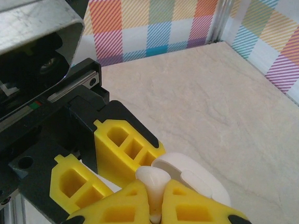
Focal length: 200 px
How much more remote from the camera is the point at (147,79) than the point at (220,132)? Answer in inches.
4.1 inches.
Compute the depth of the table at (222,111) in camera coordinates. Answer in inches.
Its depth is about 21.1 inches.
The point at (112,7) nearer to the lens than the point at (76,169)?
No
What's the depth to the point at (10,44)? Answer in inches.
1.9 inches.
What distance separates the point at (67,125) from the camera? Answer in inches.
Somewhere near 4.7 inches.
